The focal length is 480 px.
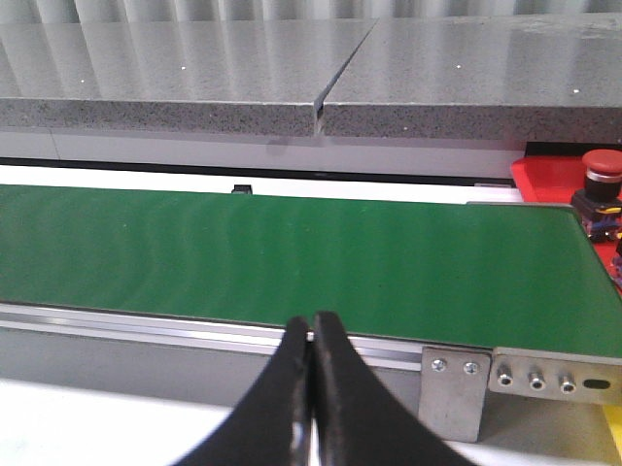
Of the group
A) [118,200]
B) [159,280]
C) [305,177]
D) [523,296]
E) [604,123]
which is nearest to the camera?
[523,296]

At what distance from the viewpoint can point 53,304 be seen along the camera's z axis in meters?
0.290

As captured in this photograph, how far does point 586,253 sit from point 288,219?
200mm

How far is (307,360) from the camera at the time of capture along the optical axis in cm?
9.3

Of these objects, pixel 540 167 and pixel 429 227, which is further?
pixel 540 167

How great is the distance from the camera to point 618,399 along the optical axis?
0.235 meters

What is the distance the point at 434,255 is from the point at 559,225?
3.79 inches

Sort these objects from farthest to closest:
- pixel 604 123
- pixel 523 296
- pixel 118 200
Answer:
pixel 604 123 → pixel 118 200 → pixel 523 296

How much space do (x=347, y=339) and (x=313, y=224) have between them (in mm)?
254

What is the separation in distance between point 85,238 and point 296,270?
0.165 meters

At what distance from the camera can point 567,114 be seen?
471 mm

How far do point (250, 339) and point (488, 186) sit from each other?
0.369 m

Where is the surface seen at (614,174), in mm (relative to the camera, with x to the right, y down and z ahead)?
(250, -39, 394)

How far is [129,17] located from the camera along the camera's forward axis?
116.9 cm

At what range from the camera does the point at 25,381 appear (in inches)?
12.97

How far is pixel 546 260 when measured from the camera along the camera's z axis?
11.88 inches

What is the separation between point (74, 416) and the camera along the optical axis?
0.999ft

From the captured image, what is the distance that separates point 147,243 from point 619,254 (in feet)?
1.175

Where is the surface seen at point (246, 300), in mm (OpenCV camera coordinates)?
(-37, 47, 284)

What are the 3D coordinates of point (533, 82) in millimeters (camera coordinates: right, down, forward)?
(251, -156, 540)

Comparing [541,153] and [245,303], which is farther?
[541,153]

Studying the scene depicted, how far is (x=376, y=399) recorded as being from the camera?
0.078 meters
